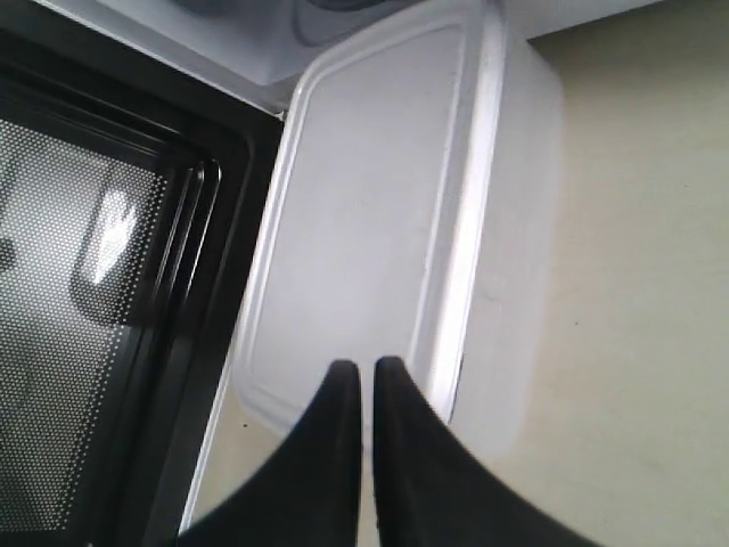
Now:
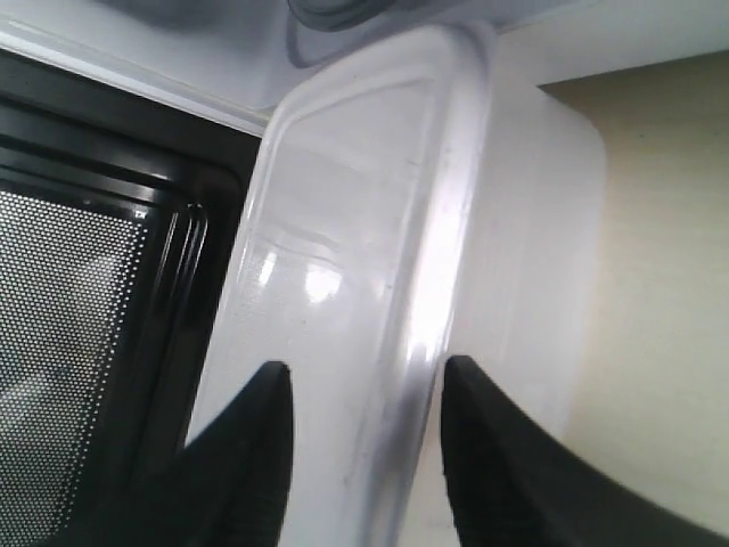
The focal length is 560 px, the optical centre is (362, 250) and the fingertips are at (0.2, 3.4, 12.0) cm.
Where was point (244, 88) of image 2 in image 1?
[254, 66]
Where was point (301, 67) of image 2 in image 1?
[310, 46]
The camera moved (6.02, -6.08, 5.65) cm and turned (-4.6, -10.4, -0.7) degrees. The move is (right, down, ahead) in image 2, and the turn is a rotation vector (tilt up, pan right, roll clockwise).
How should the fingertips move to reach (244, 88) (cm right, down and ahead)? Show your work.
Match in image 1: (254, 66)
Lens distortion: small
Without the rotation = (254, 66) rotated by (4.6, 10.4, 0.7) degrees = (358, 18)
Parallax in x = 358 − 244 = 114 px
Pixels from centre = 358 − 362 = -4 px
Depth = (focal length × move right − pixels from centre × move ahead) ÷ parallax = (560 × 6.02 − (-4) × 5.65) ÷ 114 = (3371.2 − (-22.6)) ÷ 114 = 3393.8 ÷ 114 = 29.8 cm
Right of the camera = (x − centre x) × depth ÷ focal length = (244 − 362) × 29.8 ÷ 560 = -6.3 cm
Down from the camera = (y − centre y) × depth ÷ focal length = (88 − 250) × 29.8 ÷ 560 = -8.6 cm
Offset = (right, down, depth) − fingertips = (-6.3, -8.6, 29.8) − (0.2, 3.4, 12.0) = (-6.5, -12.0, 17.8) cm
Would the fingertips close on that exact spot? no
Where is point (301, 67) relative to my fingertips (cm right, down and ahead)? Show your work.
Match in image 1: (310, 46)
Lens distortion: small
Without the rotation = (310, 46) rotated by (4.6, 10.4, 0.7) degrees = (415, -7)
Parallax in x = 415 − 301 = 114 px
Pixels from centre = 415 − 362 = 53 px
Depth = (focal length × move right − pixels from centre × move ahead) ÷ parallax = (560 × 6.02 − 53 × 5.65) ÷ 114 = (3371.2 − 299.45) ÷ 114 = 3071.75 ÷ 114 = 26.9 cm
Right of the camera = (x − centre x) × depth ÷ focal length = (301 − 362) × 26.9 ÷ 560 = -2.9 cm
Down from the camera = (y − centre y) × depth ÷ focal length = (67 − 250) × 26.9 ÷ 560 = -8.8 cm
Offset = (right, down, depth) − fingertips = (-2.9, -8.8, 26.9) − (0.2, 3.4, 12.0) = (-3.1, -12.2, 14.9) cm
Would the fingertips close on that exact spot? no
